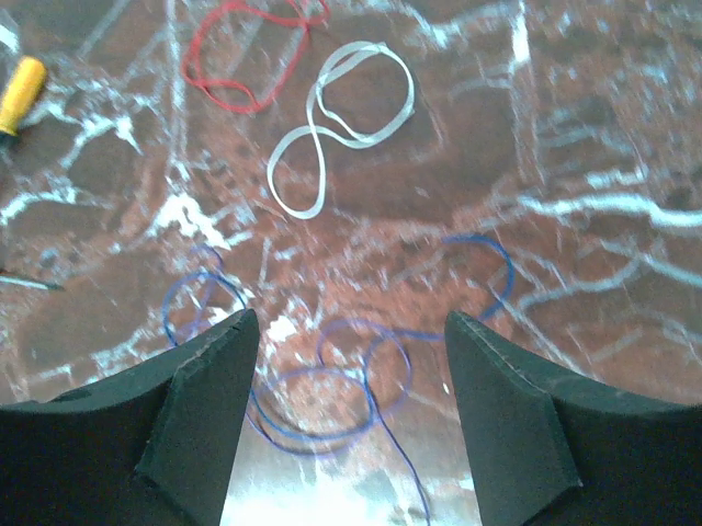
From the fingertips, how far forward (along the gripper axis) is the yellow-handled screwdriver located at (25, 84) in millimetres? No need to be exact. Number only.

294

Looking at this frame, should the TCP go left to align with the yellow-handled screwdriver located at (25, 84)? Write 1 for yes and 0 for no.

1

